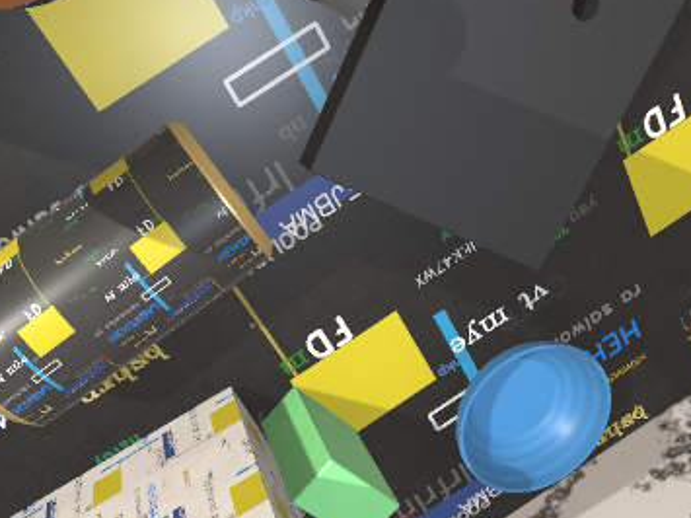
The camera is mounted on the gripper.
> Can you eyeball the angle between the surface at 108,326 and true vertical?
About 78 degrees.
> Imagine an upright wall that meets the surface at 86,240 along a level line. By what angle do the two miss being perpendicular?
About 41 degrees.
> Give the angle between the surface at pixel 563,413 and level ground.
About 42 degrees.
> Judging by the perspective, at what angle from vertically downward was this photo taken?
About 24 degrees.
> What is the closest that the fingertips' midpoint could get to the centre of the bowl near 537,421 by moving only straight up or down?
About 19.9 cm.
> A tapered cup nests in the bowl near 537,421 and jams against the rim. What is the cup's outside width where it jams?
About 8.4 cm.
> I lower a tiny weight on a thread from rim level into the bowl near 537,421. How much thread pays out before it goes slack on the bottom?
About 2.5 cm.
